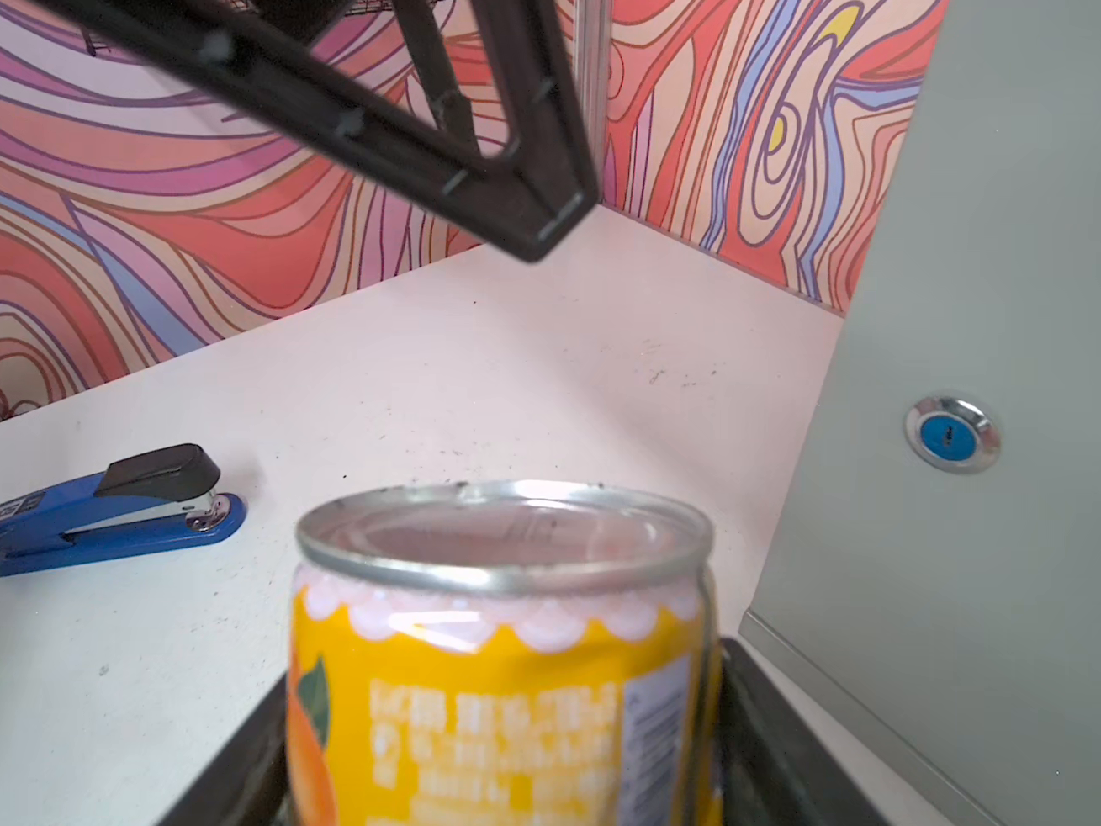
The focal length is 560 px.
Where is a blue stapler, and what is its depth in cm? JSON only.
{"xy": [141, 507], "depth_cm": 35.8}
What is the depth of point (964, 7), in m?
0.149
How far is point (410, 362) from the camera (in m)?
0.524
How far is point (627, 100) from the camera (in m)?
0.745
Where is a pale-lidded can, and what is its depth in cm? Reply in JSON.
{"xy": [505, 658], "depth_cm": 5.9}
